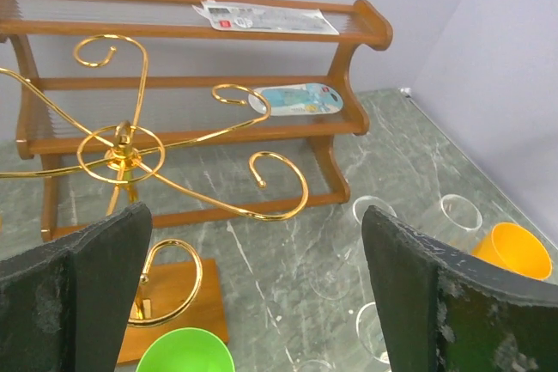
Question: What forward advance puts the fingertips level with the rack located at x=27, y=9? Use inches. Roughly is fine.
Answer: Approx. 12 in.

Question: Is the rack located at x=27, y=9 to the gripper's left or to its right?
Answer: Looks like left.

Question: What's the distance from my viewpoint to the green bowl located at x=189, y=350? Use inches. Roughly is fine.
Answer: Estimated at 13 in.

Question: Identify whether the green bowl located at x=189, y=350 is left or right of the gripper in the image.
Answer: Left!

